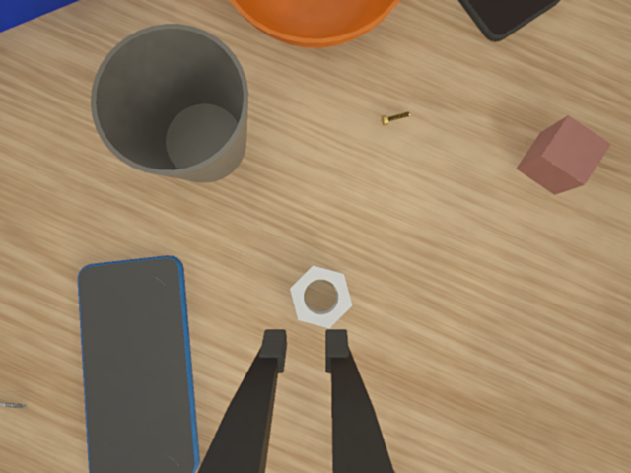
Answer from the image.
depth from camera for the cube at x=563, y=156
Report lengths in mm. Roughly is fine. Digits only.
278

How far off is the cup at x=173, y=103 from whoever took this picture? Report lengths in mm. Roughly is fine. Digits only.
298

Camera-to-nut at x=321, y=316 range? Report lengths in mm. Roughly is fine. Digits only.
281

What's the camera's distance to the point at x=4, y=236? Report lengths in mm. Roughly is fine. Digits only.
304

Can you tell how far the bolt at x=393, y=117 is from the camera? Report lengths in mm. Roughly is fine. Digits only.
310

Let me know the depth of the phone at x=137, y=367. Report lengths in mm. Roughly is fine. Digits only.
288

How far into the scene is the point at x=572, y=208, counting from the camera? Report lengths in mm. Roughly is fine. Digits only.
310

